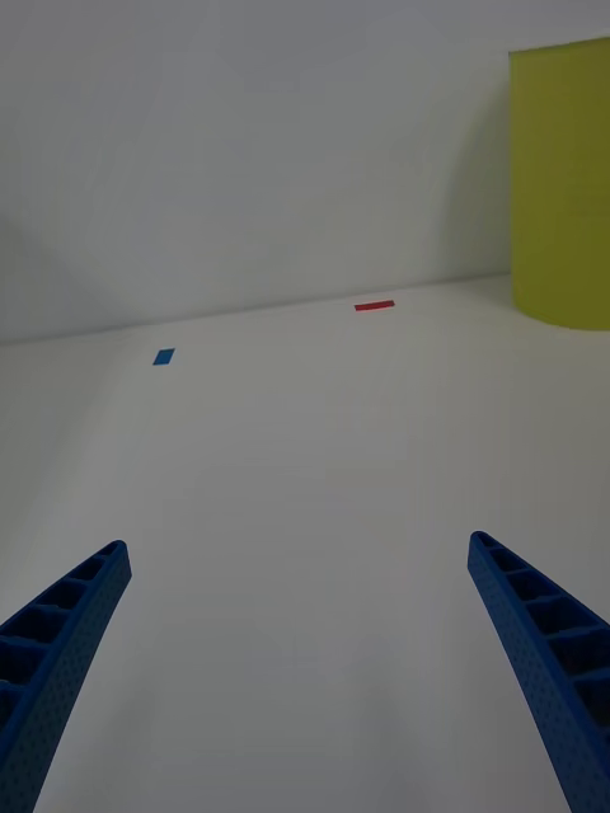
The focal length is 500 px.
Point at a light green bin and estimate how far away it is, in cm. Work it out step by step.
Location: (567, 191)
Opposite edges: (559, 46), (559, 325)
Apparent size = 325 - 46 = 279 px
Actual size ~ 22.4 cm
Depth = focal length * actual size / apparent size = 500 * 22.4 / 279 = 40.1 cm
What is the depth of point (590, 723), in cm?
8.3
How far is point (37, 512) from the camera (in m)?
0.360
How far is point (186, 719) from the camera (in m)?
0.223
